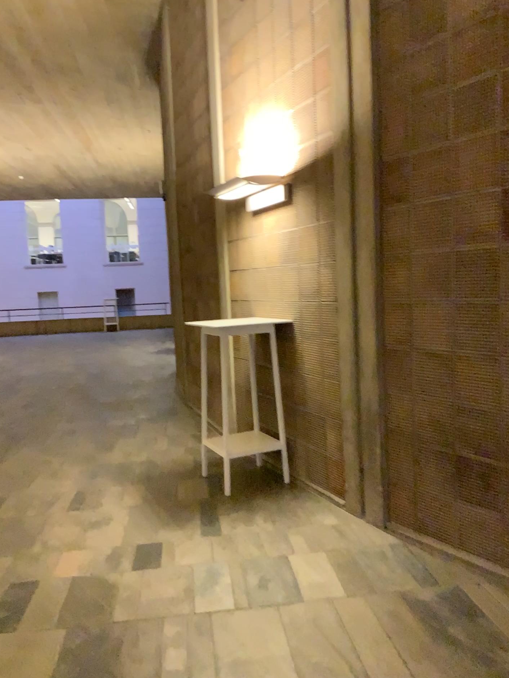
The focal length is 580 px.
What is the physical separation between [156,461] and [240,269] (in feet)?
5.59

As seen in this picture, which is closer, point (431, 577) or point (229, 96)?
point (431, 577)

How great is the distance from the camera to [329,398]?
3.65m

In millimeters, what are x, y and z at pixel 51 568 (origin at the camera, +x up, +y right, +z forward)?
(-1183, -1045, 2976)

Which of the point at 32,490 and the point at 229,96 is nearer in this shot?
the point at 32,490

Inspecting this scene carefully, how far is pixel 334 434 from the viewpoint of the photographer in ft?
11.9

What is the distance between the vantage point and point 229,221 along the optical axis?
492 centimetres

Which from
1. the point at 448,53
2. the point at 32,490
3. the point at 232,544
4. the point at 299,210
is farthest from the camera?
the point at 32,490

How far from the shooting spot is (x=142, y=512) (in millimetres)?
3644

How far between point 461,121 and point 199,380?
8.30ft

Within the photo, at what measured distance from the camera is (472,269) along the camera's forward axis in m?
2.68

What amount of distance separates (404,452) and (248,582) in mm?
1077

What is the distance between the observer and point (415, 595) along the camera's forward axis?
2.60 meters

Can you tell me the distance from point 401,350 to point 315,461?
1152 millimetres

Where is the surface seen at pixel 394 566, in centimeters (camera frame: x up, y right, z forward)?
(-113, 69, 287)

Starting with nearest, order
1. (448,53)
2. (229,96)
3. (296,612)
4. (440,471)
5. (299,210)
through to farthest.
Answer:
(296,612)
(448,53)
(440,471)
(299,210)
(229,96)

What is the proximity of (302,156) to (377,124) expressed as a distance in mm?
669

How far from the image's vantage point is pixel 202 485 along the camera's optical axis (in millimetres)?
4048

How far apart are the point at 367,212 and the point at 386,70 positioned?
0.74 metres

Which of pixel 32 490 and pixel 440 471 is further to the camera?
pixel 32 490

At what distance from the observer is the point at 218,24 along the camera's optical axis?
474cm

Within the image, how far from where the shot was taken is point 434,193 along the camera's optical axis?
111 inches

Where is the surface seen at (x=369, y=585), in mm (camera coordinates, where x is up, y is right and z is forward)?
(-1149, 538, 2705)
